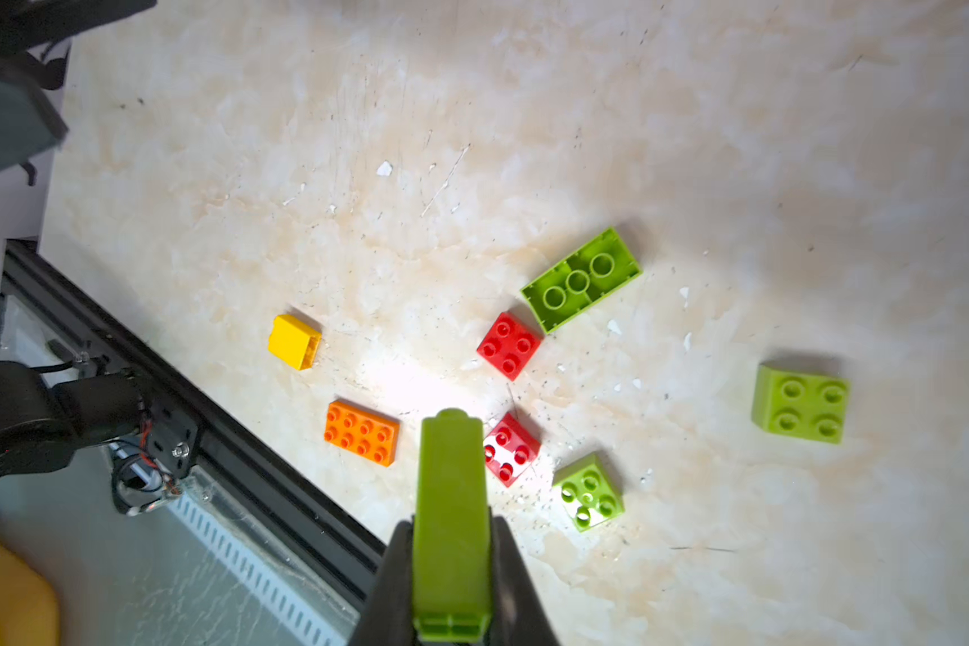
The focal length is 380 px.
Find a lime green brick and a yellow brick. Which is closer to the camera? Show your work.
Lime green brick: at (592, 502), depth ≈ 23.8 cm
Yellow brick: at (292, 343), depth ≈ 32.2 cm
Compare the depths: 23.8 < 32.2
Closer to the camera: lime green brick
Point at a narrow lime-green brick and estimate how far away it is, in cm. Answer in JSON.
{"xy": [453, 601], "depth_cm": 7.1}
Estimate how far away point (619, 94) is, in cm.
23.4
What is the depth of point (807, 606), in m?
0.218
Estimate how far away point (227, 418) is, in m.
0.382
